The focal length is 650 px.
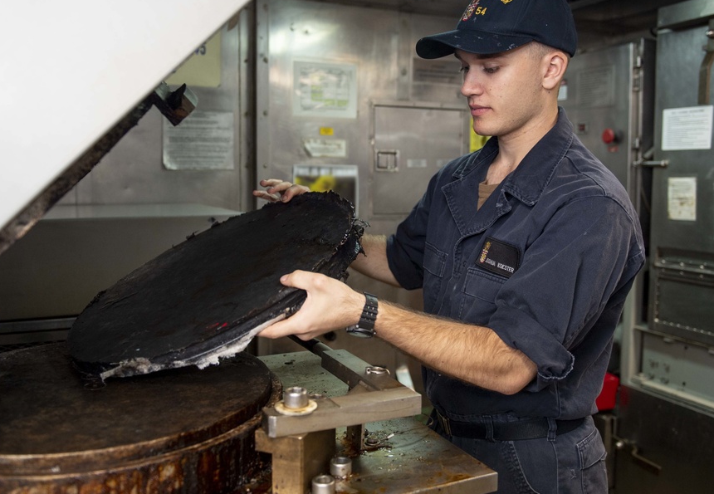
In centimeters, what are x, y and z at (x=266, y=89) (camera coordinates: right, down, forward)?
(-42, -74, 304)

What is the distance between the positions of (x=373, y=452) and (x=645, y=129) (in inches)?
94.0

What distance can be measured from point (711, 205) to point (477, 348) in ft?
6.12

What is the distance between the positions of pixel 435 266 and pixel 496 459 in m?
0.50

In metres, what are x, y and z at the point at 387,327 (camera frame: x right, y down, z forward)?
(0.06, 0.15, 1.25)

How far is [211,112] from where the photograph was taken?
2.96m

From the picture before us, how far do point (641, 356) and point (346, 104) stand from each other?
6.08ft

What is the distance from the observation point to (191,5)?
2.87 feet

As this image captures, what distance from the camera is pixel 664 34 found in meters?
2.83

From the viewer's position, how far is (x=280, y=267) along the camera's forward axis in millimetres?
1219

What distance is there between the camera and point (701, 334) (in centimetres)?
273

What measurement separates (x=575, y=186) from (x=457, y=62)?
7.28ft

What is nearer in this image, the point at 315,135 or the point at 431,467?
the point at 431,467

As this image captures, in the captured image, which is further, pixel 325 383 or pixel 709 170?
pixel 709 170

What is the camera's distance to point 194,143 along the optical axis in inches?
115

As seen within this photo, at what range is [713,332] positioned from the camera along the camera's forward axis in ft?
8.81

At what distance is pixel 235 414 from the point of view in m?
1.12

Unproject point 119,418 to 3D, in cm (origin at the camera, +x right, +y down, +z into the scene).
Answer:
(-39, 28, 108)

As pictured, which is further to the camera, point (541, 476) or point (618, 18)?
point (618, 18)

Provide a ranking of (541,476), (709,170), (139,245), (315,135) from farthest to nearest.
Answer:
(315,135)
(709,170)
(139,245)
(541,476)

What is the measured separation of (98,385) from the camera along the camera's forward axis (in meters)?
1.22

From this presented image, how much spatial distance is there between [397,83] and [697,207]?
1.53 metres

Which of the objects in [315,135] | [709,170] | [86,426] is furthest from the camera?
[315,135]
